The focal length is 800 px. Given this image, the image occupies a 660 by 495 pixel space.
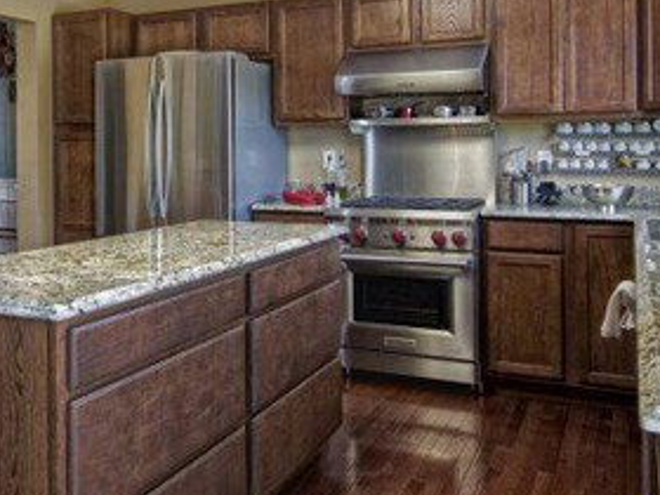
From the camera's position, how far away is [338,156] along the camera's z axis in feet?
16.9

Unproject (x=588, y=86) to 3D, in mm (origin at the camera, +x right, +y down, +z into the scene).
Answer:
(1299, -851, 4410)

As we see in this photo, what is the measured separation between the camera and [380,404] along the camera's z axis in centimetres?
419

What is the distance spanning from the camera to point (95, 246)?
2531 mm

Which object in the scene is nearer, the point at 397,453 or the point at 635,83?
the point at 397,453

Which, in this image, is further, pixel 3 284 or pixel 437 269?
pixel 437 269

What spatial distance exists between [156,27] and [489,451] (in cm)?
326

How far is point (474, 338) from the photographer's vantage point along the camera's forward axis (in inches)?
173

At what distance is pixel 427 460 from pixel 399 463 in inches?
4.8

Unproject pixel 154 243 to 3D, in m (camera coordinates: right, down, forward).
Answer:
(-0.58, -0.01, 2.62)

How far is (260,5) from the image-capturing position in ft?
16.0

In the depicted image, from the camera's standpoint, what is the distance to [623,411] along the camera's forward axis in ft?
13.9

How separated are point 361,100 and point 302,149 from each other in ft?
1.80

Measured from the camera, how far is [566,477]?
3.41 metres

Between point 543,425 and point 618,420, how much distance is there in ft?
1.18

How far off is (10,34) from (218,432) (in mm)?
4856

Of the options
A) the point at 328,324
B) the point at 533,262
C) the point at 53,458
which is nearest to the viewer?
the point at 53,458

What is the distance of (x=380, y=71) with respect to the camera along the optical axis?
15.3 feet

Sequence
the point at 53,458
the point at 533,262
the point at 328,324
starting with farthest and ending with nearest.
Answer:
the point at 533,262, the point at 328,324, the point at 53,458

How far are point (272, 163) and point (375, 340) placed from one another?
1.27 m

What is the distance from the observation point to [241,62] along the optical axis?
4.58m

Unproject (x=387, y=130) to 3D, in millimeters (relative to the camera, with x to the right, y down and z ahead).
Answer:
(336, -720, 5003)

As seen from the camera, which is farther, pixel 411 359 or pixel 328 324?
pixel 411 359
